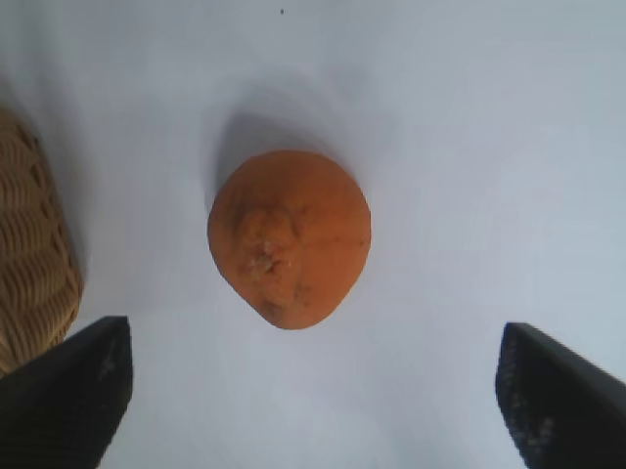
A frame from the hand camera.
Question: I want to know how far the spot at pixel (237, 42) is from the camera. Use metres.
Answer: 0.258

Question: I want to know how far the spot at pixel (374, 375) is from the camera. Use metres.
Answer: 0.276

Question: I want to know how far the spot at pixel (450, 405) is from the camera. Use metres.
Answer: 0.270

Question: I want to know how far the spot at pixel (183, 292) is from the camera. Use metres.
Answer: 0.290

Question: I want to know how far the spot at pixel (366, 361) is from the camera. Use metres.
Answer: 0.275

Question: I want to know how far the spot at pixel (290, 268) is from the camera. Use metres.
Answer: 0.209

